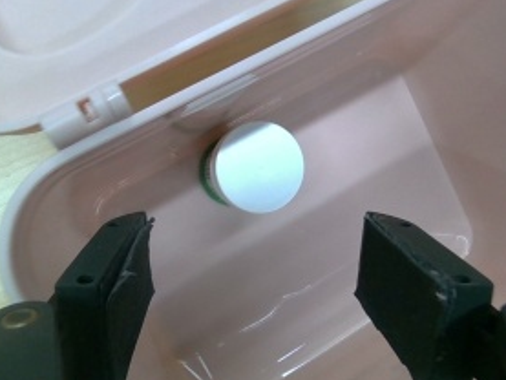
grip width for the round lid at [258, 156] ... 0.04 m
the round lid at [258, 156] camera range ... 0.17 m
